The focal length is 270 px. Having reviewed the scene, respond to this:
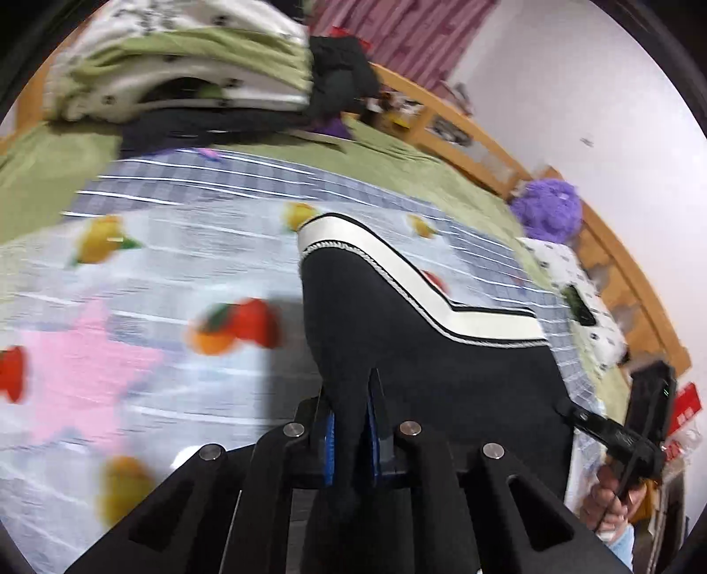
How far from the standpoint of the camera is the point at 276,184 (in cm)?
36.4

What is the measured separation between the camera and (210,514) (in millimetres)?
43

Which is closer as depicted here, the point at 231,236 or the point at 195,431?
the point at 195,431

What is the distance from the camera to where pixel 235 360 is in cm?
19.4

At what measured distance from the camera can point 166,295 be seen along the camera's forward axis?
0.19 metres

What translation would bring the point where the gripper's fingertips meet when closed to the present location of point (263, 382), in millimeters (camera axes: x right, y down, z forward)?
(-65, 23, 64)

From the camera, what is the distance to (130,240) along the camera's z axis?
197mm

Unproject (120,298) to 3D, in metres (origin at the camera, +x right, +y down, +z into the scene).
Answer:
(-0.192, -0.007, 0.168)

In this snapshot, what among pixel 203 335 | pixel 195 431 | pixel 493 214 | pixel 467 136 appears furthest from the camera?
pixel 467 136

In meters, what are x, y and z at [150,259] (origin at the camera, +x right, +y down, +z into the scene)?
(-0.186, -0.044, 0.200)

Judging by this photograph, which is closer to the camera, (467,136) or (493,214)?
(493,214)

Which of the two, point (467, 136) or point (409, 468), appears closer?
point (409, 468)

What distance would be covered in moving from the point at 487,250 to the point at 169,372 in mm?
671

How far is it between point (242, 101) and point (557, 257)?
47.48 inches

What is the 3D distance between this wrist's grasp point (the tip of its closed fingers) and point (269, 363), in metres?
0.10

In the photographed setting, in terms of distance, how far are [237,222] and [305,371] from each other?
0.18m

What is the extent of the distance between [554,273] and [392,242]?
2.847 ft

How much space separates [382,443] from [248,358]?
0.16 metres

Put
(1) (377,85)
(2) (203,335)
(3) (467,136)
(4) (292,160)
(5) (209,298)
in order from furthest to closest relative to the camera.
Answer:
(3) (467,136)
(1) (377,85)
(4) (292,160)
(5) (209,298)
(2) (203,335)

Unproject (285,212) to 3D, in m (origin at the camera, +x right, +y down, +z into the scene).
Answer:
(-0.079, -0.116, 0.316)

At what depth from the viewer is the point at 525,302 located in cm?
51.0

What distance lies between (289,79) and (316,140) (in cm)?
18.4

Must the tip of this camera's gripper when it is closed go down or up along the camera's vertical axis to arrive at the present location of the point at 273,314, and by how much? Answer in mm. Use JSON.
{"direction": "up", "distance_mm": 28}

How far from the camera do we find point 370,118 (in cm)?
144.0

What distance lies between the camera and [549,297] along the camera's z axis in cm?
56.0

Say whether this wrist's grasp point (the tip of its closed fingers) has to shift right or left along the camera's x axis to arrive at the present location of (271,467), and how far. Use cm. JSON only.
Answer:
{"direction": "left", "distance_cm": 2.0}

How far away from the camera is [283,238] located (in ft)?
0.95
